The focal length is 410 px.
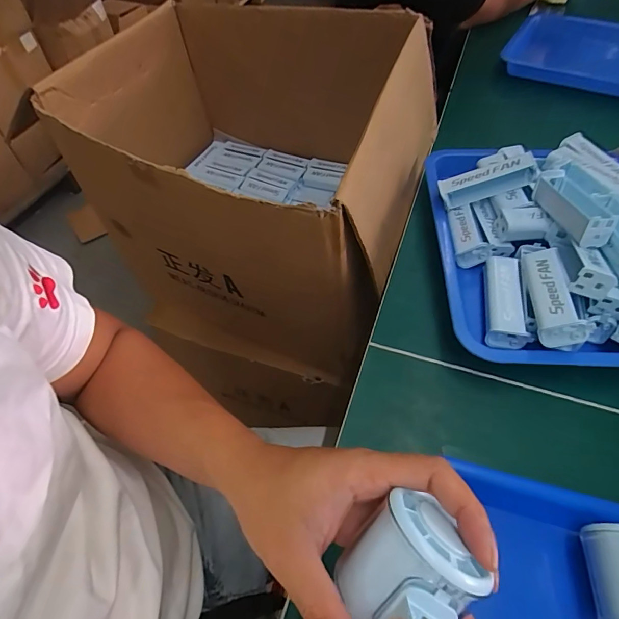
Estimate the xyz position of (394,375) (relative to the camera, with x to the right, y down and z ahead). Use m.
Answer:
(0.083, 0.064, 0.399)

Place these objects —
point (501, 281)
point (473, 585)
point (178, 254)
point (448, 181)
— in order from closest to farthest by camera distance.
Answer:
point (473, 585) < point (501, 281) < point (448, 181) < point (178, 254)

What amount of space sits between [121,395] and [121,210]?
34.2 centimetres

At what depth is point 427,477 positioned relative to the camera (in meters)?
0.204

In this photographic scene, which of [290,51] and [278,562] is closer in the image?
[278,562]

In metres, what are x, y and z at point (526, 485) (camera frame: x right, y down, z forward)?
(0.163, 0.132, 0.304)

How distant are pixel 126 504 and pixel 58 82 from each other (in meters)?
0.557

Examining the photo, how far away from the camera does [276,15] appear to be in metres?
0.651

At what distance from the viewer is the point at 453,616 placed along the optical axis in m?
0.174

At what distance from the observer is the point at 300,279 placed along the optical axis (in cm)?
47.8

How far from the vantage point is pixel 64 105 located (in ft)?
1.954

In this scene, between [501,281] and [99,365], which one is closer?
[99,365]

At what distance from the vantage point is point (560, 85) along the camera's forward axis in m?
0.742

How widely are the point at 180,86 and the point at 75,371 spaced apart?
26.27 inches

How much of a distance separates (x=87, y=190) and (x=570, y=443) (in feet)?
2.179

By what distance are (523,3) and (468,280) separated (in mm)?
805

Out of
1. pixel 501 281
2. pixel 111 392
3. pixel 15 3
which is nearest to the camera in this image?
pixel 111 392

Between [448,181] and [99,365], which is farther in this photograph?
[448,181]

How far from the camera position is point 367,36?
61.2cm

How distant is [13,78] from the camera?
1.501 meters

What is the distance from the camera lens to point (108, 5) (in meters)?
2.114

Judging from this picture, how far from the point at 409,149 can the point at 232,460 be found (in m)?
0.454

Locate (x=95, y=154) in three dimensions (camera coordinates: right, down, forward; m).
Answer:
(-0.258, -0.186, 0.489)
